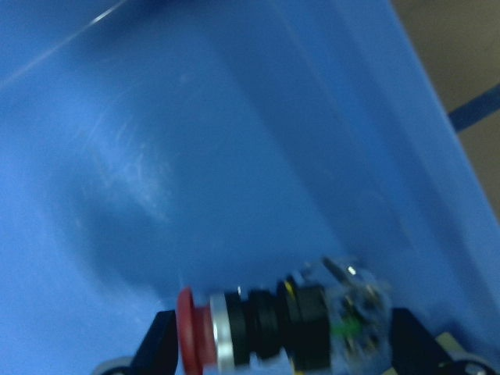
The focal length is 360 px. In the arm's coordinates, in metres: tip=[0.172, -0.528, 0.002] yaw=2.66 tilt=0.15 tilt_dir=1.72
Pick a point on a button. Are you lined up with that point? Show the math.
Button: at (282, 336)
Spot straight below the gripper: (280, 318)
Offset right in the picture ≈ -0.004 m
Offset up in the picture ≈ 0.012 m (as if seen from straight overhead; perspective puts the point's pixel below the landing spot)
Picture right, in the arm's axes = (cos(yaw), sin(yaw)) = (cos(2.66), sin(2.66)) = (-0.886, 0.463)
Picture up, in the arm's axes = (-sin(yaw), cos(yaw)) = (-0.463, -0.886)
Move = offset right · picture right + offset up · picture up = -0.004 · (-0.886, 0.463) + 0.012 · (-0.463, -0.886) = (-0.002, -0.012) m
New position = tip + move = (0.172, -0.528) + (-0.002, -0.012) = (0.170, -0.540) m
Distance to move = √((-0.002)² + (-0.012)²) = 0.012 m
Lined up (within 0.02 m)? 0.012 < 0.02, so yes
